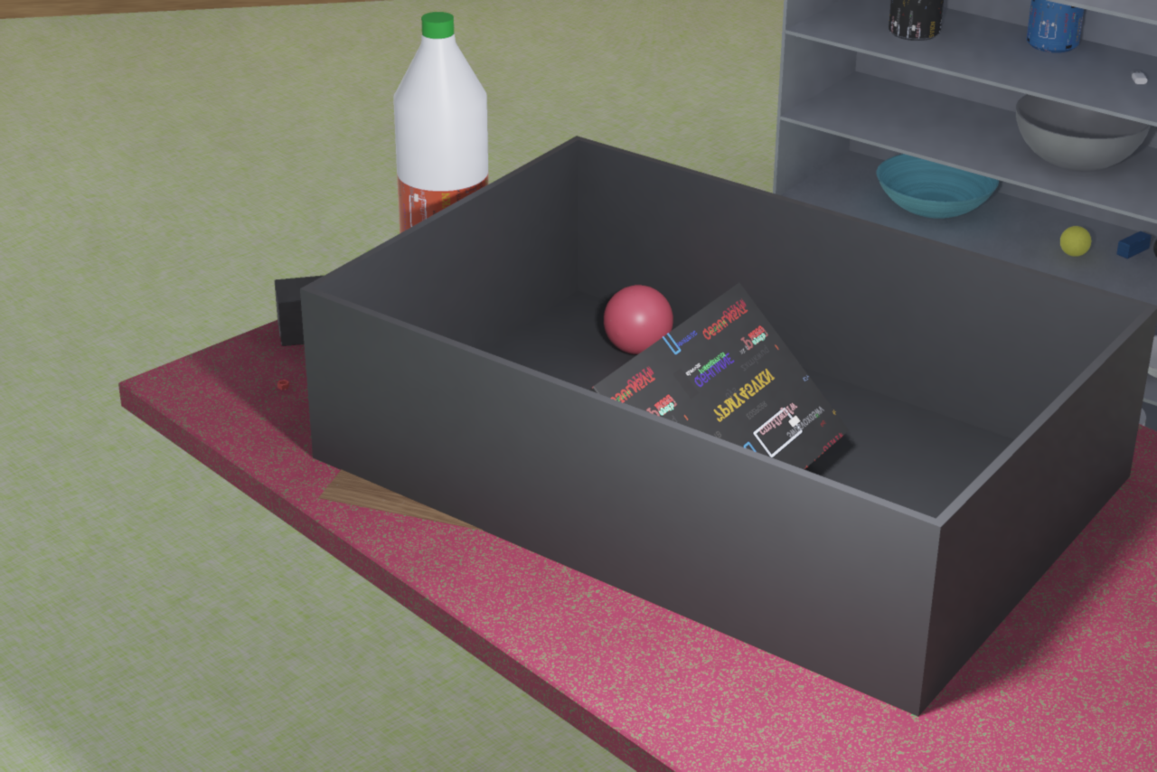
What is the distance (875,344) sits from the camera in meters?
1.85

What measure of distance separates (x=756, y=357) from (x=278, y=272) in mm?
1822

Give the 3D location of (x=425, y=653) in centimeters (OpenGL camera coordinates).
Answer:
(-19.2, -33.5, -250.0)

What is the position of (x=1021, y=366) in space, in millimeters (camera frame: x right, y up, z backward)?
(392, 17, -1762)

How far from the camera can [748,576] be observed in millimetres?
1515

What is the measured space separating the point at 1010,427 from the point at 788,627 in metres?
0.39

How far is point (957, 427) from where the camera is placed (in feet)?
5.96

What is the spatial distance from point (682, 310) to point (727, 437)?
13.94 inches

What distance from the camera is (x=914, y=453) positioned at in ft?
5.83

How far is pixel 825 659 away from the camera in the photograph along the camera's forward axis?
59.20 inches

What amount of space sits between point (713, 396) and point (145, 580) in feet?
4.01

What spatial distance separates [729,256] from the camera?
6.253ft

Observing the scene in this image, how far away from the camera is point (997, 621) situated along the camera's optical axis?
1561mm

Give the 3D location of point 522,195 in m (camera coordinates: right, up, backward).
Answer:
(-0.054, 0.182, -1.906)

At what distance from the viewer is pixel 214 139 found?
12.690ft

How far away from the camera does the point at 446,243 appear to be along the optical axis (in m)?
1.83

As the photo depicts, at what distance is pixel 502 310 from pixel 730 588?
19.83 inches

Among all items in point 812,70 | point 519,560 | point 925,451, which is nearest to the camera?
point 519,560

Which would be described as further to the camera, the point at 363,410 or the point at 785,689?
the point at 363,410

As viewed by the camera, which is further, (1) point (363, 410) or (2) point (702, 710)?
(1) point (363, 410)

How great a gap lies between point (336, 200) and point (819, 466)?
2.03 m

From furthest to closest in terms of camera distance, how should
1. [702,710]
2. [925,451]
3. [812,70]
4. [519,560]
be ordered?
[812,70]
[925,451]
[519,560]
[702,710]

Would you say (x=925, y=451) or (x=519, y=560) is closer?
(x=519, y=560)
